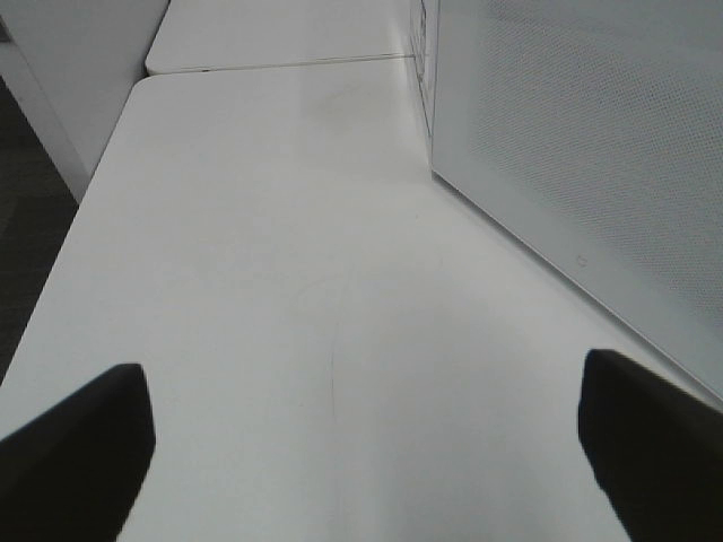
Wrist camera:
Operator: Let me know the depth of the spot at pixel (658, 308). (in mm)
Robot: 371
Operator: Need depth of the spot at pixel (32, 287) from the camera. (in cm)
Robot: 140.9
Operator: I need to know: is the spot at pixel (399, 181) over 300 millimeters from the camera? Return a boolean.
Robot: true
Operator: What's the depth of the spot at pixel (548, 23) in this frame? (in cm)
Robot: 33.3
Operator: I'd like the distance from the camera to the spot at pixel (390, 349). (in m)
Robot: 0.413
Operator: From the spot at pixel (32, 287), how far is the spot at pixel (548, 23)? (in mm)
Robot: 1442
